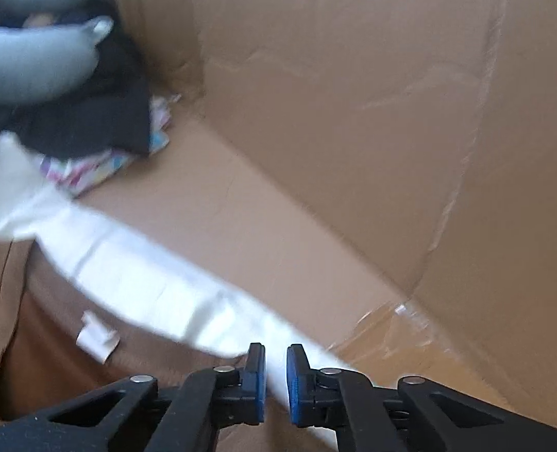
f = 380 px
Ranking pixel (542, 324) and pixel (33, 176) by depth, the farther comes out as pixel (33, 176).
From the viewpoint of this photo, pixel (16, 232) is 25 cm away.
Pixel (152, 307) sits 21 cm from the camera.
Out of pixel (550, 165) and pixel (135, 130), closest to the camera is pixel (550, 165).
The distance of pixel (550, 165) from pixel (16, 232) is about 34 cm.
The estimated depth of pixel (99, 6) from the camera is 42 cm.
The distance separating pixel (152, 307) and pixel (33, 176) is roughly 19 cm.
